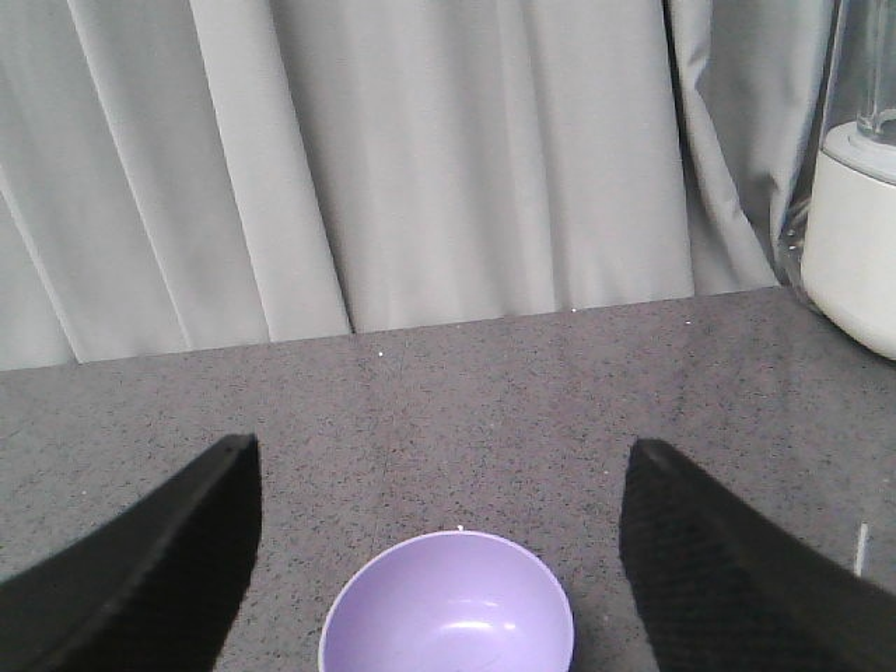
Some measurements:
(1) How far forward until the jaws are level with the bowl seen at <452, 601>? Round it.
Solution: The bowl seen at <452, 601> is 23 centimeters ahead.
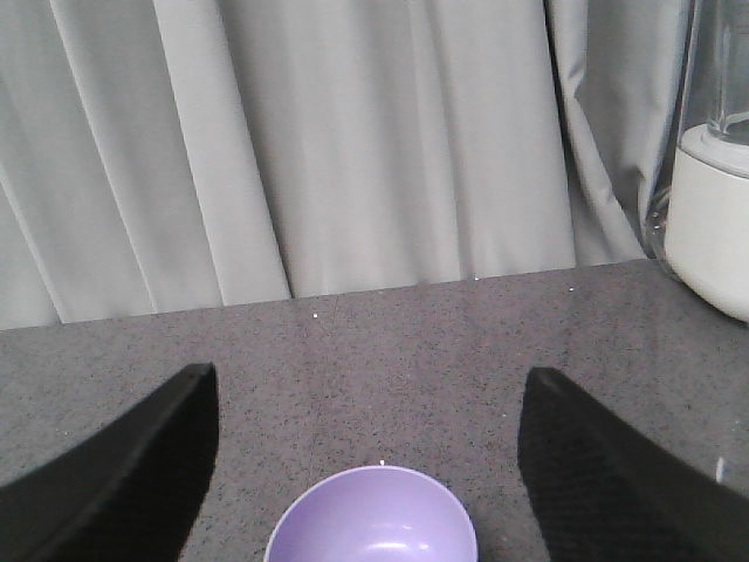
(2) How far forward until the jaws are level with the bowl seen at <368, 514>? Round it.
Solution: The bowl seen at <368, 514> is 22 centimeters ahead.
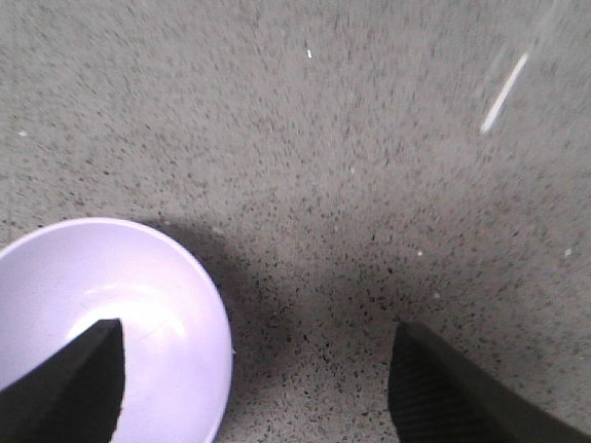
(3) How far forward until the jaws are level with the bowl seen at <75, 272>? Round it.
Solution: The bowl seen at <75, 272> is 13 centimeters ahead.
